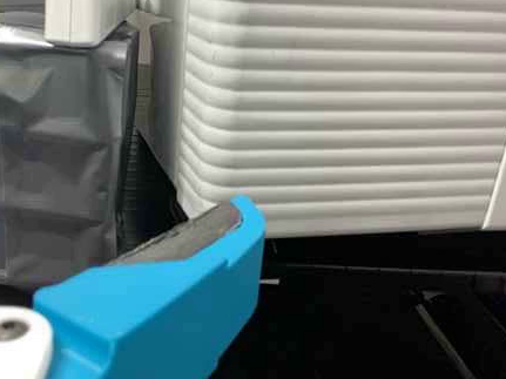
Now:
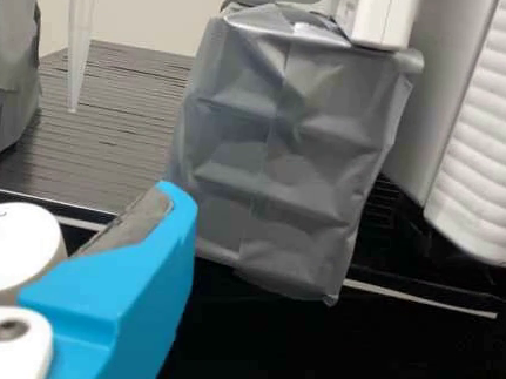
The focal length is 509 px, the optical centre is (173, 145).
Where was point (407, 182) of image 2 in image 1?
[169, 169]
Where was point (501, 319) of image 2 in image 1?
[285, 283]
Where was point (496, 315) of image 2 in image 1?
[278, 280]
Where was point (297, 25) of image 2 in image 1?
[1, 29]
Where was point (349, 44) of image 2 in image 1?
[50, 44]
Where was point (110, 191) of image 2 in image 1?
out of view
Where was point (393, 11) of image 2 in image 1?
[76, 7]
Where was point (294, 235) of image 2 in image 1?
[54, 241]
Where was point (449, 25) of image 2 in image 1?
[173, 13]
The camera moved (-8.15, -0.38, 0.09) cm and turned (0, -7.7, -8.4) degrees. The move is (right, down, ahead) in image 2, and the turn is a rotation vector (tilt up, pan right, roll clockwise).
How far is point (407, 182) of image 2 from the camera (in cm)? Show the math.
Match in image 1: (169, 169)
Lens distortion: small
Without the rotation = (169, 169) rotated by (0, 7.7, 8.4) degrees = (234, 173)
Shift in x = 234 − 407 = -173 px
Pixels from centre = 234 − 173 = 61 px
Depth = (focal length × move right − pixels from centre × move ahead) ÷ shift = (509 × (-8.15) − 61 × 0.09) ÷ (-173) = (-4148.35 − 5.49) ÷ (-173) = -4153.84 ÷ (-173) = 24.0 cm
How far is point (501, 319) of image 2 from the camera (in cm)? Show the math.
Match in image 1: (285, 283)
Lens distortion: too large to triangulate
Estimated depth ≈ 26.1 cm
